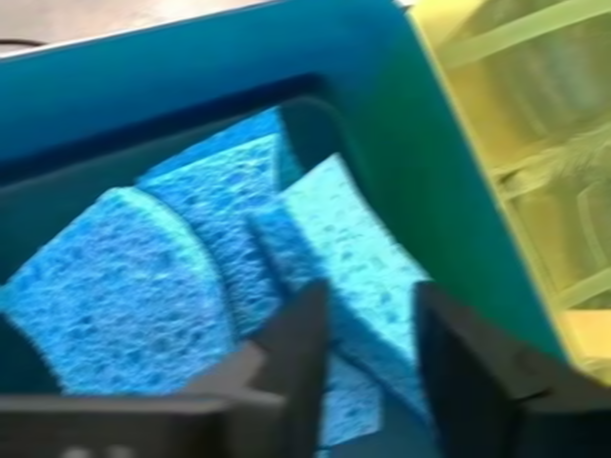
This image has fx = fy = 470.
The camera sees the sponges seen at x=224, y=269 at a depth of fifteen centimetres.
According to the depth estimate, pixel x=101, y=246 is fifteen centimetres from the camera.
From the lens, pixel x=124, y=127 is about eighteen centimetres away.
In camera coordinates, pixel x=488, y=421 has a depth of seven centimetres.
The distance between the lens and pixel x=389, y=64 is nineteen centimetres.
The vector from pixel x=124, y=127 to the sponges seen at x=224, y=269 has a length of seven centimetres.
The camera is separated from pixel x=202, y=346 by fourteen centimetres.
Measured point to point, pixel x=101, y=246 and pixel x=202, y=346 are four centimetres apart.
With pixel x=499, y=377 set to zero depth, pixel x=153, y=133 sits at thirteen centimetres.
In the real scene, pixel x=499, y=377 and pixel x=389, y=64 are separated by fifteen centimetres, point to point.
